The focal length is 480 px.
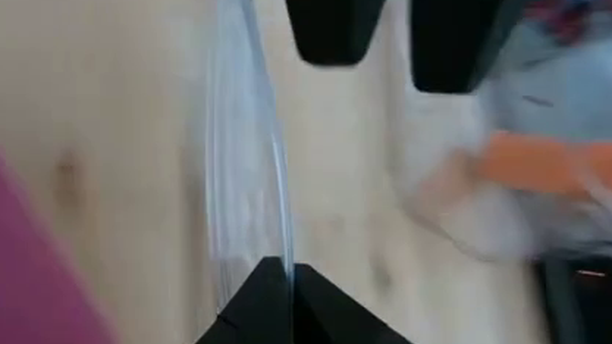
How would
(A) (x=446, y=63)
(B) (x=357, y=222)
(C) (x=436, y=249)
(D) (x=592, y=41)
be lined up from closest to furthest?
1. (A) (x=446, y=63)
2. (B) (x=357, y=222)
3. (C) (x=436, y=249)
4. (D) (x=592, y=41)

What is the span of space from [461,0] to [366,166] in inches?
8.87

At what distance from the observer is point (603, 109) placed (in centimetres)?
38.4

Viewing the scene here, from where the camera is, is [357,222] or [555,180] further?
[555,180]

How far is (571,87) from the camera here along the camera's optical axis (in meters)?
0.402

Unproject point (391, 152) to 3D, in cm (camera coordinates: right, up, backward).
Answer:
(5.6, 1.3, -33.5)

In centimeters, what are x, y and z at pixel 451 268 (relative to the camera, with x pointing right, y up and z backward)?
(10.1, -6.9, -35.0)

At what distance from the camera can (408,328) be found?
293mm

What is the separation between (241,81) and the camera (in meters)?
0.248

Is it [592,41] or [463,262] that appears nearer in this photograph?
[463,262]

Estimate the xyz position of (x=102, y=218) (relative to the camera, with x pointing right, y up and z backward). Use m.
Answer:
(-0.077, -0.017, -0.170)

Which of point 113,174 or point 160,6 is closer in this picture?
point 113,174

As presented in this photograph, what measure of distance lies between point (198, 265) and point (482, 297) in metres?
0.254

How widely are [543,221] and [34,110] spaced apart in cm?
36.5

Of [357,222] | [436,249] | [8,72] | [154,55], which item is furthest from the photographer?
[436,249]

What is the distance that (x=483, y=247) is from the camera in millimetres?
397

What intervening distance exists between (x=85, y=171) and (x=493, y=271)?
1.096ft

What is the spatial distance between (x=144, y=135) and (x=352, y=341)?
15.1 cm

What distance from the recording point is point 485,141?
418 millimetres

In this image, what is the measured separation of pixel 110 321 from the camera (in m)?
0.161

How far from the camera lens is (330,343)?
2.79 inches

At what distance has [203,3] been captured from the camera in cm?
24.4

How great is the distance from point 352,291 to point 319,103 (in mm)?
111
